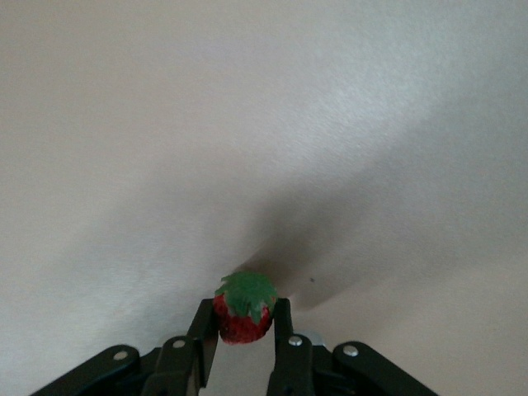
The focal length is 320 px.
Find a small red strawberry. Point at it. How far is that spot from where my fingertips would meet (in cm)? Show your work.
Where the fingertips would meet: at (244, 315), depth ~ 16.4 cm
Small red strawberry: at (246, 297), depth ~ 14.1 cm
Forward = object depth - fingertip depth = 14.1 - 16.4 = -2.3 cm
Right of the fingertips ~ 0.2 cm
Down from the fingertips ~ -1.6 cm
Total distance = sqrt(forward**2 + right**2 + down**2) = sqrt((-2.3)**2 + 0.2**2 + (-1.6)**2) = 2.8 cm
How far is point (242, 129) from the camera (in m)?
0.164
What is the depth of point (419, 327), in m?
0.167
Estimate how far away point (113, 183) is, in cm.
17.4
